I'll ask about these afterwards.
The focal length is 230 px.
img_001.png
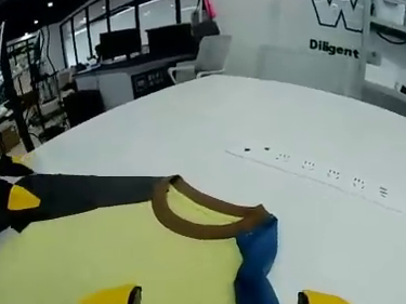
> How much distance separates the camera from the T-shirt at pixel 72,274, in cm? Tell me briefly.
17.8cm or so.
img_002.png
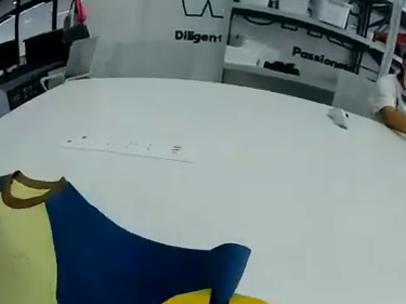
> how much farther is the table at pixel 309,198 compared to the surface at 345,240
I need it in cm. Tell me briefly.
Estimated 7.3cm.
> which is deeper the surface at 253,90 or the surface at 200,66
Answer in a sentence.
The surface at 200,66 is further away.
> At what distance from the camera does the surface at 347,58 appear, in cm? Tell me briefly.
About 214.9cm from the camera.
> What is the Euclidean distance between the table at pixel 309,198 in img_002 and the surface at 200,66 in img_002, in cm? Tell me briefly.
Estimated: 240.9cm.
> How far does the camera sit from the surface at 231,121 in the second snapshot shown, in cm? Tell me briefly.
Close to 54.5cm.
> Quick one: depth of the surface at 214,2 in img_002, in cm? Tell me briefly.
Roughly 211.5cm.
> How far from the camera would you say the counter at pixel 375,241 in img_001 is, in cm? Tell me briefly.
18.4cm.
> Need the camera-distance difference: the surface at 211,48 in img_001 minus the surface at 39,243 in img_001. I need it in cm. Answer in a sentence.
It's 186.9cm farther away.
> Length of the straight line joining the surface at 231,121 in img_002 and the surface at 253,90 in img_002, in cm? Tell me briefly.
approx 39.4cm
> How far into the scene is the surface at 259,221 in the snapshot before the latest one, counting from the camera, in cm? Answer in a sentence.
It's about 22.2cm away.
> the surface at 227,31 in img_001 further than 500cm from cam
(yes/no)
No
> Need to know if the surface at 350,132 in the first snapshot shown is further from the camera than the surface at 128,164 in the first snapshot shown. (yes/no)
Yes
